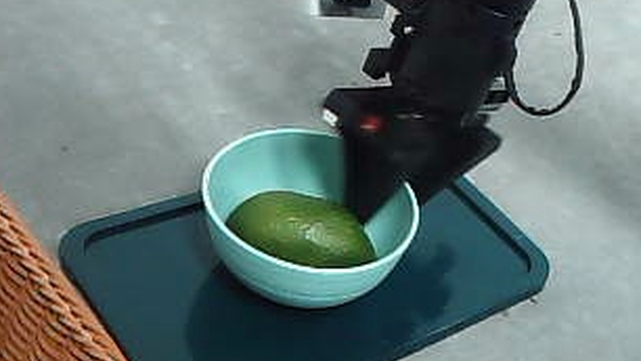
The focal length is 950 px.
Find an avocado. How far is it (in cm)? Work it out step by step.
Location: (300, 229)
Edge pixels: (233, 211), (372, 246)
Size in pixels = √((372 - 233)² + (246 - 211)²) = 143 px
True size ≈ 7.9 cm
Depth = focal length × true size / size in pixels = 950 × 7.9 / 143 = 52.5 cm
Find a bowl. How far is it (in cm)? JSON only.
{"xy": [273, 158], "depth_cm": 55.0}
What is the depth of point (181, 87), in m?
0.67
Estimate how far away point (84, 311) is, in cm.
42.8
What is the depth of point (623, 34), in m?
0.86
